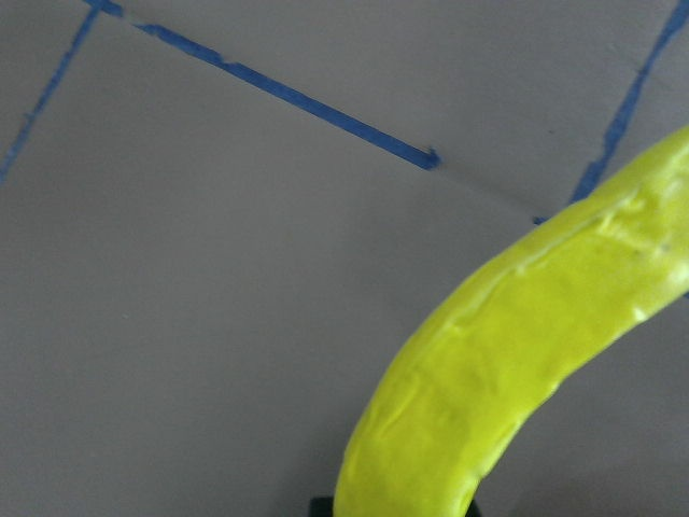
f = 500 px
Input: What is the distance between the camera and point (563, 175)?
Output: 311 millimetres
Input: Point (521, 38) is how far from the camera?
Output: 328 millimetres
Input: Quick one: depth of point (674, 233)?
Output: 157 millimetres
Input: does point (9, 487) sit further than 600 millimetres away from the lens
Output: no
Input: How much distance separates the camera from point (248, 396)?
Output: 337 millimetres
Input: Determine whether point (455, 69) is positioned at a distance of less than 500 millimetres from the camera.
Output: yes
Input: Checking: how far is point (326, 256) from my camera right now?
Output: 338 millimetres
